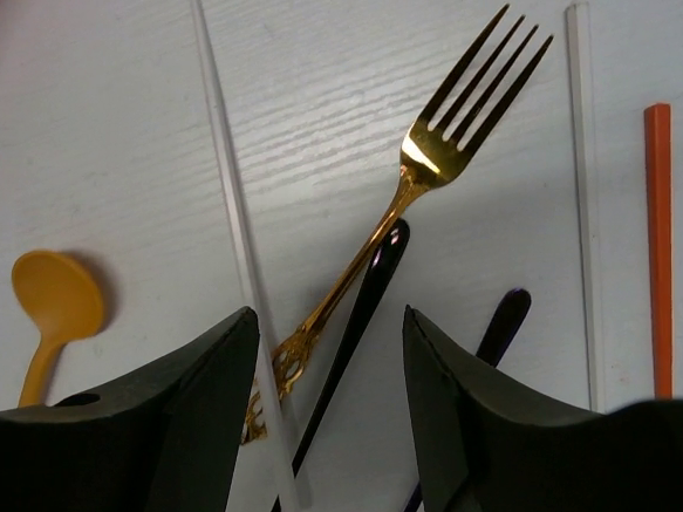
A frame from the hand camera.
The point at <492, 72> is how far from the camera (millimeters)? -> 176 mm.
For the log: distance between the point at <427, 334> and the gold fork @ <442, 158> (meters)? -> 0.088 m.
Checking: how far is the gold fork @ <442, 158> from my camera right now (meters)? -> 0.182 m.
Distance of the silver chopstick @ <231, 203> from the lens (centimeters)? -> 19.0 cm.
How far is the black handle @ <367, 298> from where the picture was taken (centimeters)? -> 19.1 cm.
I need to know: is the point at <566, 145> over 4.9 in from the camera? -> Yes.
